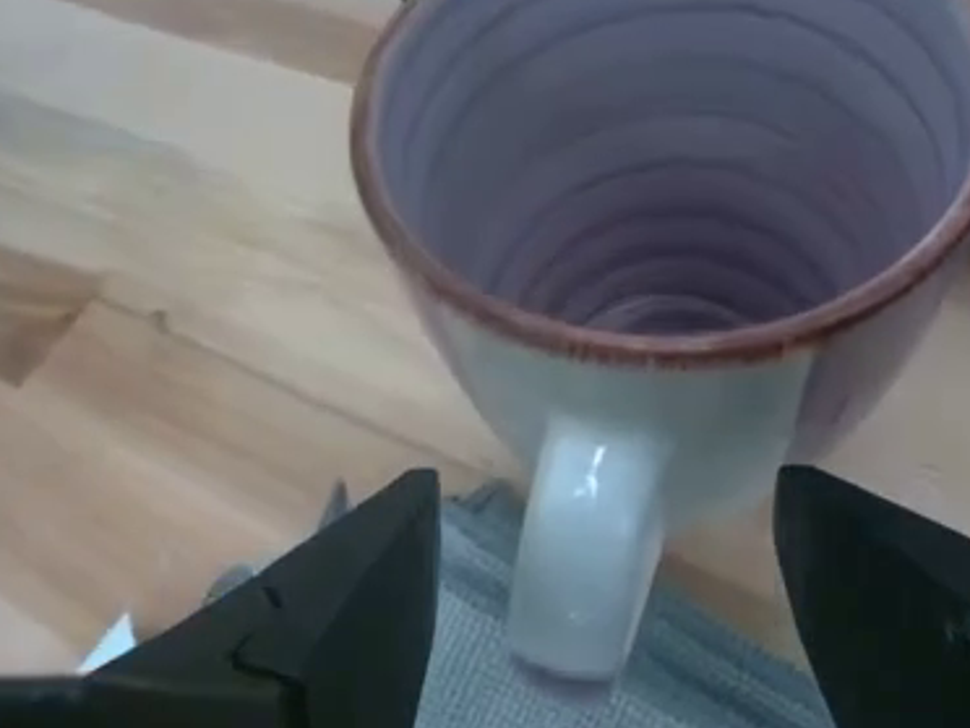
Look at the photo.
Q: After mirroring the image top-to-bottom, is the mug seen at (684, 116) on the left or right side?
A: right
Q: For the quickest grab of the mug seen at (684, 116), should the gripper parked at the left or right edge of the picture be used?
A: right
